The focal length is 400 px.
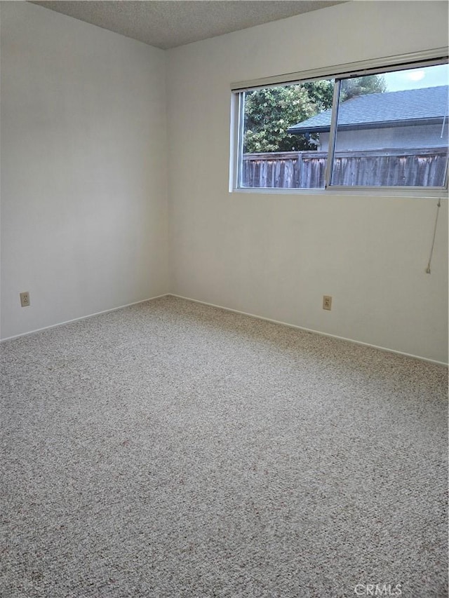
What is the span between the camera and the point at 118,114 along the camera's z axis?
3441mm

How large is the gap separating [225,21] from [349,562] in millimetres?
3411

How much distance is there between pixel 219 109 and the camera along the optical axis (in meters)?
3.46

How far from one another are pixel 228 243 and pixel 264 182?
2.05 feet

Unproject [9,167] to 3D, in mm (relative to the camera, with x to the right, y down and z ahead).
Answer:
(-1532, -940, 2832)

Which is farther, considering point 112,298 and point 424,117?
point 112,298

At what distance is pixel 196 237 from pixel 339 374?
198 centimetres

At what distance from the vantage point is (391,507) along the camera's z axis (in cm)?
154

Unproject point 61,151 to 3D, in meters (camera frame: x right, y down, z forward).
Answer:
(-1.28, -1.15, 3.11)

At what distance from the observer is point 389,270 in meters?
2.81

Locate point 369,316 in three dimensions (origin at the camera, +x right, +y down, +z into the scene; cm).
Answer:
(108, 13, 297)

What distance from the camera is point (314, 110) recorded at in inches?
119

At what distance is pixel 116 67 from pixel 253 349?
8.57 feet

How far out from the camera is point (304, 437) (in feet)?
6.43

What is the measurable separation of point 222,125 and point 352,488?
2985 mm

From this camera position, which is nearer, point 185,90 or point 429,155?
point 429,155

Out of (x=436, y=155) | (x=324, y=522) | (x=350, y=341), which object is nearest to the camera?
(x=324, y=522)

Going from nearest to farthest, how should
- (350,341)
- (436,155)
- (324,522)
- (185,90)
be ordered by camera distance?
1. (324,522)
2. (436,155)
3. (350,341)
4. (185,90)

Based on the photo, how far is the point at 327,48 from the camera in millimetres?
2777

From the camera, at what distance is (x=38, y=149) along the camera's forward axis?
2.97m

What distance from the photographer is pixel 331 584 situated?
4.07 ft

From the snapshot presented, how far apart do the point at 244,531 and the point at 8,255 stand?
8.32ft
